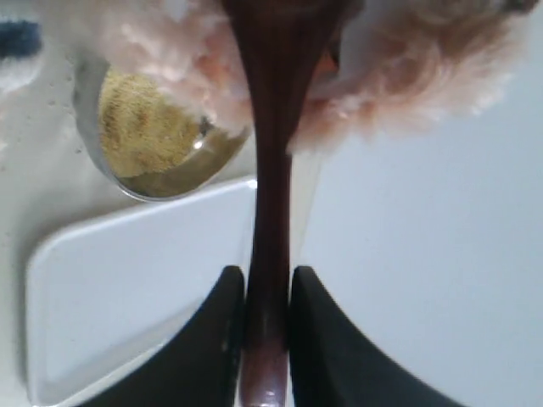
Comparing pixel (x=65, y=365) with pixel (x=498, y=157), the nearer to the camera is pixel (x=65, y=365).
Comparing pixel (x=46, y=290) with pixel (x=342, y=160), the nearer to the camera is pixel (x=46, y=290).
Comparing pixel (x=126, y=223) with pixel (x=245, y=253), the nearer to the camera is pixel (x=126, y=223).
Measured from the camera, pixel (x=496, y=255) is 46.9cm away.
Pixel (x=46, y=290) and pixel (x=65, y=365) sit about 9.7cm from each other.
